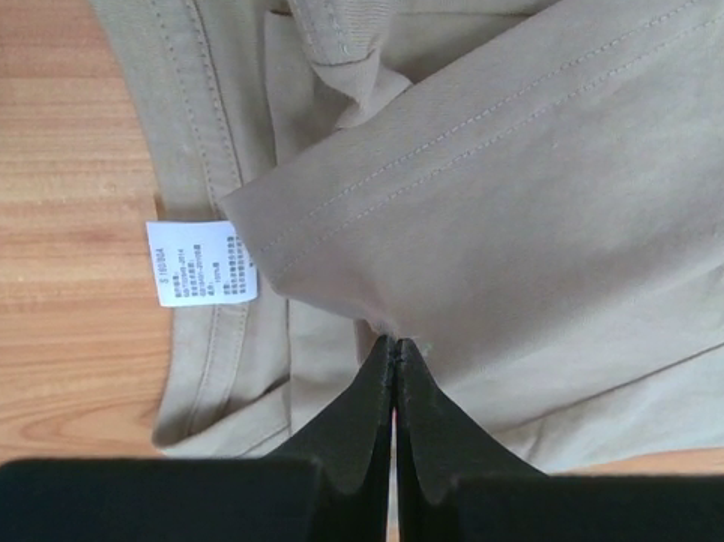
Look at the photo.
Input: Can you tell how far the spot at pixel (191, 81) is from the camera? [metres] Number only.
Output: 0.158
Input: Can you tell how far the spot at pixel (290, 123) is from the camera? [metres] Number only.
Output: 0.166
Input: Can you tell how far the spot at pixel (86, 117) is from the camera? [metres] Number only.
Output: 0.162
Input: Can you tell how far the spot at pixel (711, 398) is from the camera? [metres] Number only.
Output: 0.245
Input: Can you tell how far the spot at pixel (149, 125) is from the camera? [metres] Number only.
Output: 0.164
